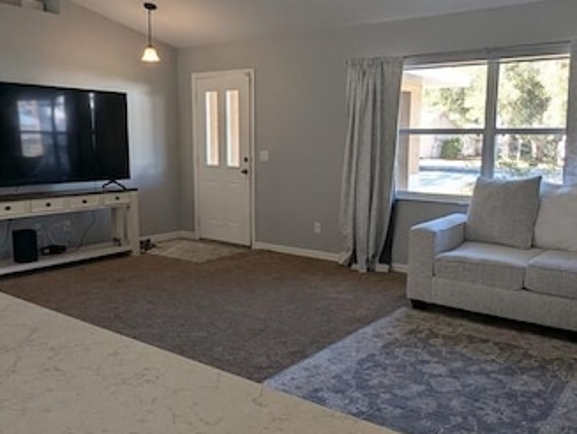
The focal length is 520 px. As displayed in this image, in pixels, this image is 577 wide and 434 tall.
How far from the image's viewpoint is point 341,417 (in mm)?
769

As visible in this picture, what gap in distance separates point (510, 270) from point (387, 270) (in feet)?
5.58

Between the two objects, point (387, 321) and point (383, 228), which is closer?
point (387, 321)

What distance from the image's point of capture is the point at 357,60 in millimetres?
4892

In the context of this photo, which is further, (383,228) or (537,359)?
(383,228)

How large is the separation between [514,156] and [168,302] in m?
3.06

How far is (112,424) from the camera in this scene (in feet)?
2.52

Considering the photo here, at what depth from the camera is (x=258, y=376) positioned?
2768 mm

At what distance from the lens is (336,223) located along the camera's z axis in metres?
5.30

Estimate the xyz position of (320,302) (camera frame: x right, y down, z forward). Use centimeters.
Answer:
(25, 66, 398)

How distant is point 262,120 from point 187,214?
1.68 meters

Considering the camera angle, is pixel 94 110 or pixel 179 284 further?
pixel 94 110

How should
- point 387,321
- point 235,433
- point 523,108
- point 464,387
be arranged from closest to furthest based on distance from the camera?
point 235,433, point 464,387, point 387,321, point 523,108

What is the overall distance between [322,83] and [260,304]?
2.43 metres

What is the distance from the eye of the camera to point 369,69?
15.8 feet

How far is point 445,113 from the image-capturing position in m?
4.60

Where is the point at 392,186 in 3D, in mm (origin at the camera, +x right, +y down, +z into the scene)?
(990, -295, 4820)

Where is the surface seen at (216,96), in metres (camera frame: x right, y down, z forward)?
(-0.84, -1.42, 6.09)

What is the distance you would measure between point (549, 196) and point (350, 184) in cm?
186

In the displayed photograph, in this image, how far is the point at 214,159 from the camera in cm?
625

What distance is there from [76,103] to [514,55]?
4.05 metres

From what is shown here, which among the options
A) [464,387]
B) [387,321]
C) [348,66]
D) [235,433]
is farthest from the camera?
[348,66]

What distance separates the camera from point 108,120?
17.8 feet
